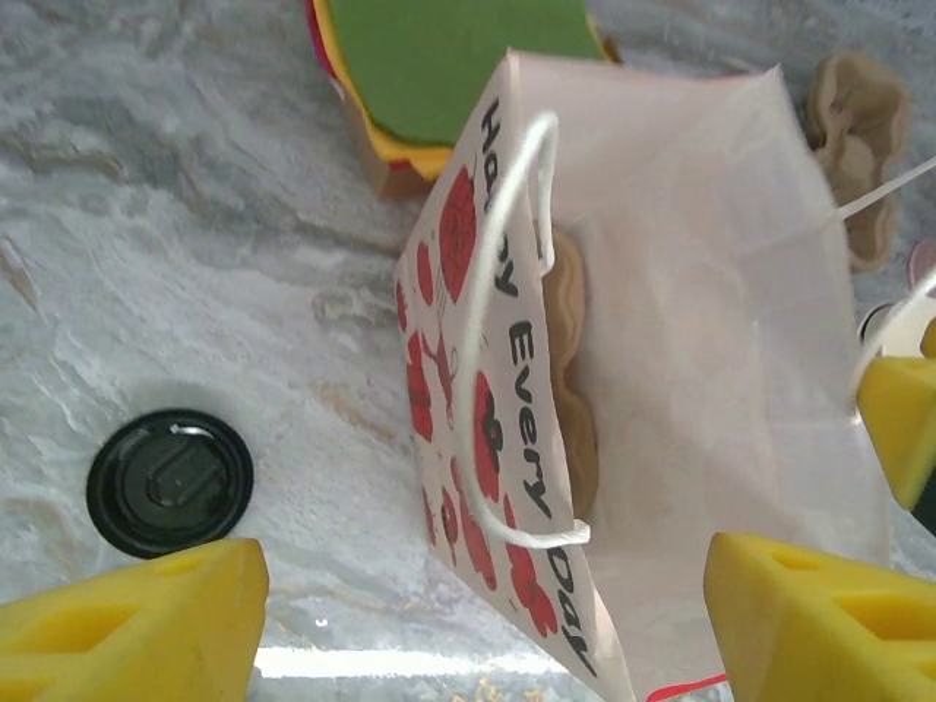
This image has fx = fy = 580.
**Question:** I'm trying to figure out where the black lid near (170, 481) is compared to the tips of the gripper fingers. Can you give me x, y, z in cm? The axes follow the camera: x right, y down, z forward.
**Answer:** -19.1, 4.6, 26.2

